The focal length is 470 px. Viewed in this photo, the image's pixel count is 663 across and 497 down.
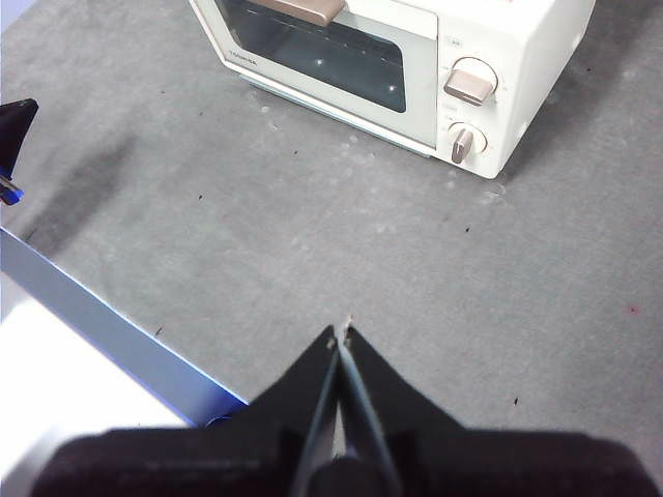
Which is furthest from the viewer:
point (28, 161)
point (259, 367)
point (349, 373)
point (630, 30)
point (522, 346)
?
point (28, 161)

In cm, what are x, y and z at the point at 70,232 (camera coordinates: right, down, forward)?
(-31.6, -1.7, 55.2)

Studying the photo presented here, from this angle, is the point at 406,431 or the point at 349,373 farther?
the point at 349,373

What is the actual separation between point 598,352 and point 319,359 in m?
0.381

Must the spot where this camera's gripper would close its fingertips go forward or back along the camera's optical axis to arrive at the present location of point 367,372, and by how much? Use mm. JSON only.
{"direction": "back", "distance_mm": 34}

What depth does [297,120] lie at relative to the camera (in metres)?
0.565

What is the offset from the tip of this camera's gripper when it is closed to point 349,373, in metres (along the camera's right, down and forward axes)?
(0.002, 0.002, -0.030)

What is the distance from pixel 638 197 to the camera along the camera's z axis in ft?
1.493

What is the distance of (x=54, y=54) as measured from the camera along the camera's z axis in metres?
0.690

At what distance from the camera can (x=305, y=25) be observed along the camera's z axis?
43.5cm

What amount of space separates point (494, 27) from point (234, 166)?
1.103ft

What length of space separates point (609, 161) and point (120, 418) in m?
0.546

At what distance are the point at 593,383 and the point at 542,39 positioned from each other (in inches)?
10.98

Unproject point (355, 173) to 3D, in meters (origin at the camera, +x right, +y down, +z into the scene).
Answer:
(0.018, -0.082, 0.521)

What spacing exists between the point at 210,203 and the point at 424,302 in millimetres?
267

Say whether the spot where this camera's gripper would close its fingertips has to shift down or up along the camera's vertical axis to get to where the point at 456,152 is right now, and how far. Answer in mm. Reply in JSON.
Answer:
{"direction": "up", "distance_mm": 110}

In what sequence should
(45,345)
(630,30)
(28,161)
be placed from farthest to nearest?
(28,161)
(630,30)
(45,345)

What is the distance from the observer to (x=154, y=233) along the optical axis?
0.533 m

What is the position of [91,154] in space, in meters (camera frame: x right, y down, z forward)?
(-0.315, -0.117, 0.597)

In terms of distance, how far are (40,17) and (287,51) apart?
510mm

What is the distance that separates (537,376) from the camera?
40.6cm

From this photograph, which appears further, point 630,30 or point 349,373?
point 630,30

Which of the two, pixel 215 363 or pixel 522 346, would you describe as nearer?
pixel 522 346

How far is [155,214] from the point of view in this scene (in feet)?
1.781

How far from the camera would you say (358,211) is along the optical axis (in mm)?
501

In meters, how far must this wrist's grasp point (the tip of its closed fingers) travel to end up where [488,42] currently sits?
0.270

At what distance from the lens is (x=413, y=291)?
1.492 feet
